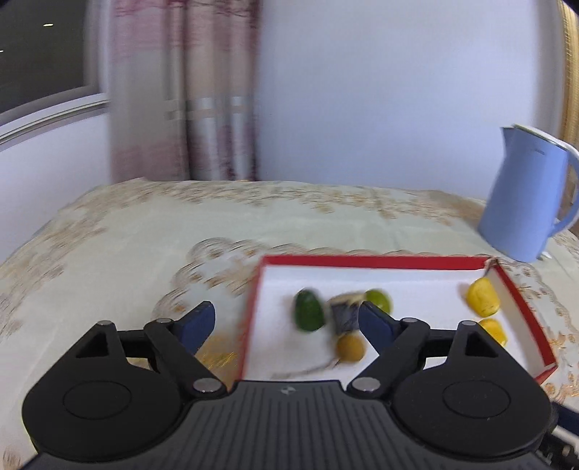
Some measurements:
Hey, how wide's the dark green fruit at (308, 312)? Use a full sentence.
The dark green fruit at (308, 312) is roughly 27 mm across.
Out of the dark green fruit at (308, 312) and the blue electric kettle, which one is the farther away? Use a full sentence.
Of the dark green fruit at (308, 312) and the blue electric kettle, the one sitting further away is the blue electric kettle.
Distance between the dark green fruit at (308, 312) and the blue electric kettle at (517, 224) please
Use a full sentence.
As the crow flies, the dark green fruit at (308, 312) to the blue electric kettle at (517, 224) is 410 mm.
